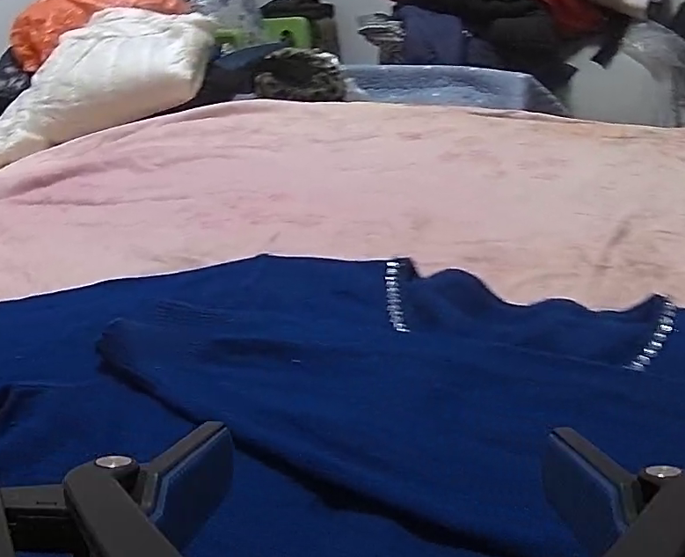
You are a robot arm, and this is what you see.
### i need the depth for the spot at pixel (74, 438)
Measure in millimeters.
284 mm

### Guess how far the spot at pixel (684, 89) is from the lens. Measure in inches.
69.1 in

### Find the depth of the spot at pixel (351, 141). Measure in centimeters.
71.4 cm

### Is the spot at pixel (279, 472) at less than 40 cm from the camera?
yep

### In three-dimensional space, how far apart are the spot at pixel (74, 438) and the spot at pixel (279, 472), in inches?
4.2 in

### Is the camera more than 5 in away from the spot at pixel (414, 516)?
yep

